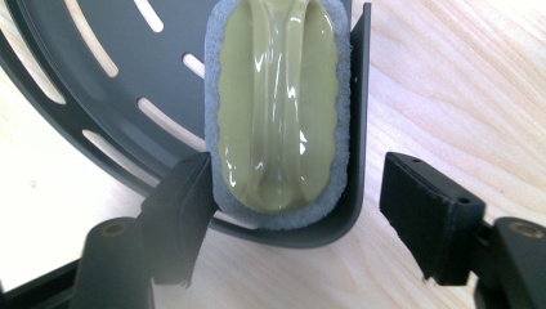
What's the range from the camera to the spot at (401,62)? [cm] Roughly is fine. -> approx. 17 cm
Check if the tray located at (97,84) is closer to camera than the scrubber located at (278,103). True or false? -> false
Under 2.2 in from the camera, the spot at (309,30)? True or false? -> false
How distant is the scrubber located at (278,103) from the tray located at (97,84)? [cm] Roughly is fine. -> approx. 13 cm
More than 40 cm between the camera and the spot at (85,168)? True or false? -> false
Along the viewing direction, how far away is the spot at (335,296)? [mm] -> approx. 183 mm
